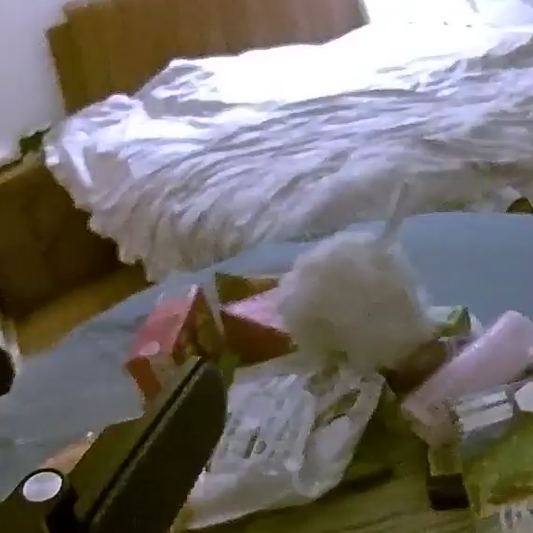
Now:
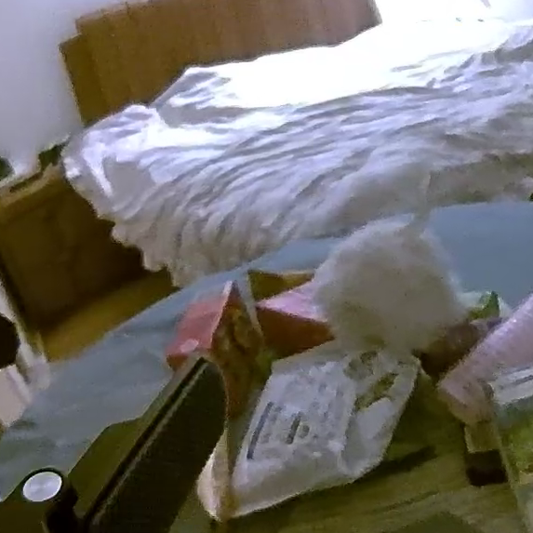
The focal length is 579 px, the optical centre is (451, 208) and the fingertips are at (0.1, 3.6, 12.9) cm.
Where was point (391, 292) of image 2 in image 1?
[356, 306]
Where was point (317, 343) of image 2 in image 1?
[280, 354]
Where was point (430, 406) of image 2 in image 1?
[393, 425]
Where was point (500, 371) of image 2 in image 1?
[467, 395]
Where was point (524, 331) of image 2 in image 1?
[493, 354]
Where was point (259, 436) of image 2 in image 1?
[218, 448]
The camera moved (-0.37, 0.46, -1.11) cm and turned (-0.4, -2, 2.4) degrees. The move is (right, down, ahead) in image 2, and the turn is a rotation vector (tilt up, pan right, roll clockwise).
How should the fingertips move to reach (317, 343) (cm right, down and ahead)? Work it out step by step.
Same point in image 1: (280, 354)
Lens distortion: too large to triangulate
Estimated depth ≈ 30.5 cm
Right of the camera ≈ -7.3 cm
Down from the camera ≈ 7.4 cm
Offset = (right, down, depth) - fingertips = (-7.3, 7.4, 30.5) - (0.1, 3.6, 12.9) = (-7.4, 3.8, 17.6) cm
Between the fingers? no
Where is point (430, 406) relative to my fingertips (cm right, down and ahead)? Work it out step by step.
Same point in image 1: (393, 425)
Lens distortion: too large to triangulate
Estimated depth ≈ 28.7 cm
Right of the camera ≈ -1.1 cm
Down from the camera ≈ 10.2 cm
Offset = (right, down, depth) - fingertips = (-1.1, 10.2, 28.7) - (0.1, 3.6, 12.9) = (-1.2, 6.6, 15.8) cm
Between the fingers? no
